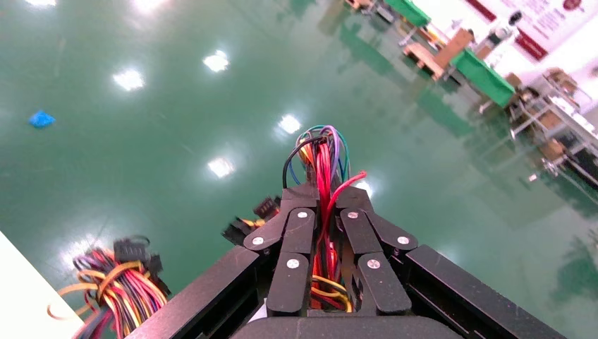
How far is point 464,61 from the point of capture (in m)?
3.140

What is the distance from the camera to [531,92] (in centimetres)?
344.2

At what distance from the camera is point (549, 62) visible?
11.400ft

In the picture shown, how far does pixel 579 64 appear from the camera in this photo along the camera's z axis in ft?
11.049

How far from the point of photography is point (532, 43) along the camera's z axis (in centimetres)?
346.5

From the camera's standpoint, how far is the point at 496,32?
10.468 ft

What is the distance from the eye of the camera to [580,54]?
333.3cm

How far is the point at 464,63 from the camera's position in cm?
314.9
